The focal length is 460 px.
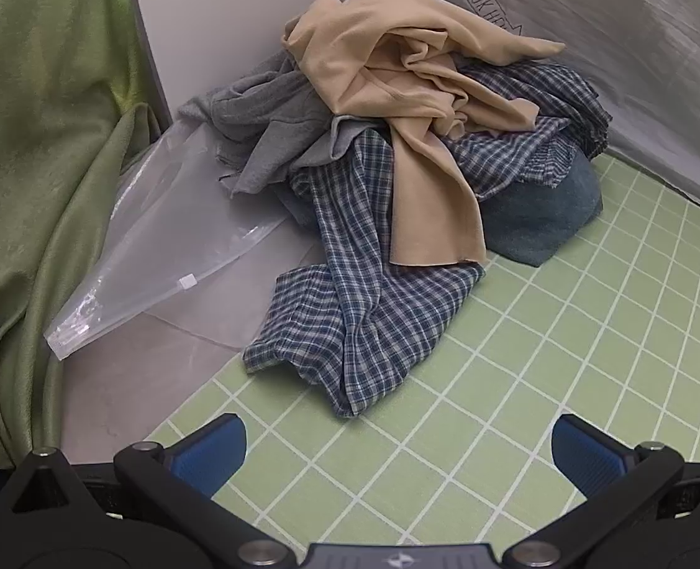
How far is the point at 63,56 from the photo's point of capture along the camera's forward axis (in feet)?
1.268

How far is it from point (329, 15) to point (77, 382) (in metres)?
0.367

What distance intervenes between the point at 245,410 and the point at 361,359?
0.089 metres

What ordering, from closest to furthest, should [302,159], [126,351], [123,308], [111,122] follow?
1. [123,308]
2. [126,351]
3. [302,159]
4. [111,122]

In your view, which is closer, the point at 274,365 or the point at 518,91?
the point at 274,365

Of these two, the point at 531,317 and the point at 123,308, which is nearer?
the point at 123,308

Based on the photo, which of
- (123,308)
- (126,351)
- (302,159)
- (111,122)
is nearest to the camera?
(123,308)

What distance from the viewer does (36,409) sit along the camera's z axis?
302mm

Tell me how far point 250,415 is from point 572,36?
0.596 m

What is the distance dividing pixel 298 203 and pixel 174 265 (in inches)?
5.09

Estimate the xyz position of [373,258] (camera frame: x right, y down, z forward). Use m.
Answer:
(0.018, -0.019, 0.348)

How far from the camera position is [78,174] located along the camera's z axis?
1.357 feet

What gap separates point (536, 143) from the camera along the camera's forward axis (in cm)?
38.1

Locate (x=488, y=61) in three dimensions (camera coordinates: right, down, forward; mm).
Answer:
(137, -233, 422)

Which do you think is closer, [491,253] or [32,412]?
[32,412]

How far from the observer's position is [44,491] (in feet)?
0.245

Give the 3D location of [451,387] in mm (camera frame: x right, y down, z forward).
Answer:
(71, 72, 315)

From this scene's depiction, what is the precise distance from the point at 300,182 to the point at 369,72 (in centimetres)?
11.4

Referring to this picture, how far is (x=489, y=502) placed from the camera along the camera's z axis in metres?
0.256

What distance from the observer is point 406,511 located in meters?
0.256

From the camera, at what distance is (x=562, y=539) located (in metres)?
0.058

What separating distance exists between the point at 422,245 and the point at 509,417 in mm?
152

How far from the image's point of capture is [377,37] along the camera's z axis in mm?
335
